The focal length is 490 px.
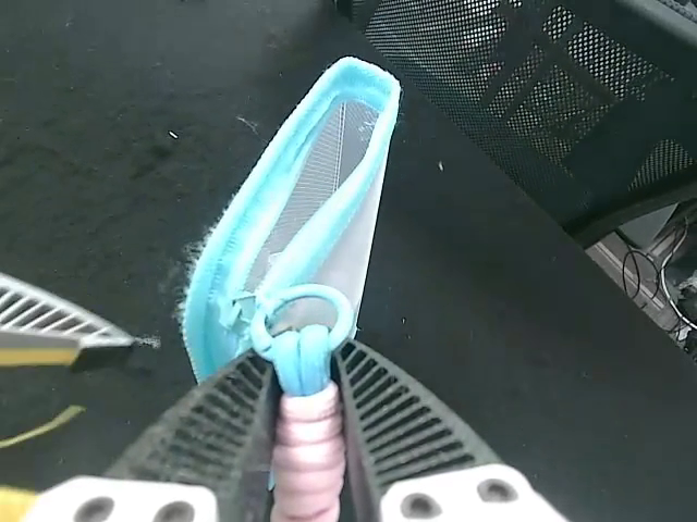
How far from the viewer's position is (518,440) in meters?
0.35

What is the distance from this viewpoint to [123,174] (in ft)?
1.21

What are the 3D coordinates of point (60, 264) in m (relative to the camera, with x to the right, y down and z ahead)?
(-0.186, 0.007, 0.328)

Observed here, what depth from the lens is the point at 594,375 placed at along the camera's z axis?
0.39m

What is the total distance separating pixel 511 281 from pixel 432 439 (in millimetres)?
352

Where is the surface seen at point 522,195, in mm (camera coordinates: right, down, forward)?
(170, -56, 469)

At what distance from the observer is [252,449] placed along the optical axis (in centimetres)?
8.8

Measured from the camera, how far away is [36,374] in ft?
0.95

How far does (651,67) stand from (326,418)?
435mm

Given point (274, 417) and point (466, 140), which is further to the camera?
point (466, 140)

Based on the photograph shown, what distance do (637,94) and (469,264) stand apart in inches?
8.28

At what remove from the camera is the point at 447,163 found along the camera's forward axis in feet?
1.51

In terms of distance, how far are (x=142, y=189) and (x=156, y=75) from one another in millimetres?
116

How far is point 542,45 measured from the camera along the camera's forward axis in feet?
1.48

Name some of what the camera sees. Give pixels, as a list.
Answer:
- blue cord [296, 353]
- ring [303, 317]

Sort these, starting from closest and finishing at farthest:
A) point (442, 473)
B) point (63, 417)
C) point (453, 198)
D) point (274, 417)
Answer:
point (442, 473)
point (274, 417)
point (63, 417)
point (453, 198)

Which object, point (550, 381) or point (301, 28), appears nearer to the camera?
point (550, 381)

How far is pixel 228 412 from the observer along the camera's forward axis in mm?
93
